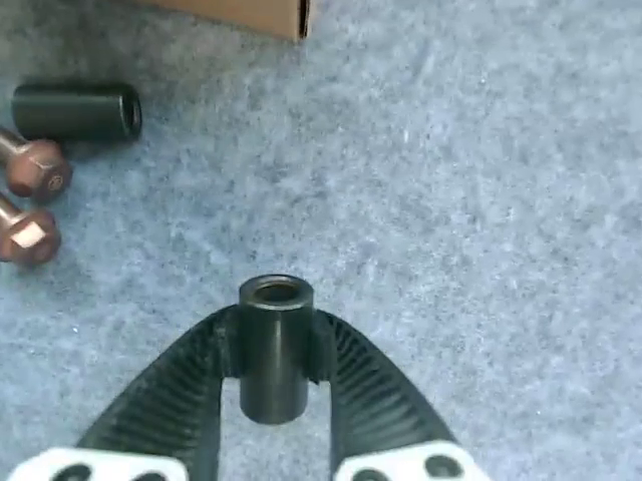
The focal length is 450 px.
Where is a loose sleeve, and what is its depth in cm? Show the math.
Location: (75, 110)
Edge pixels: (75, 142), (77, 81)
Size in the image = sqrt((77 - 75)**2 + (142 - 81)**2) = 61 px
Physical size ~ 2.0 cm
Depth = focal length * physical size / size in the image = 450 * 2.0 / 61 = 14.8 cm
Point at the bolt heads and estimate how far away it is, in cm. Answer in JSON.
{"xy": [31, 165], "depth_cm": 14.2}
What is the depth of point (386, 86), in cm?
16.1
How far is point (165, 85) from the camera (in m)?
0.159
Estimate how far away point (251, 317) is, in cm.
10.9
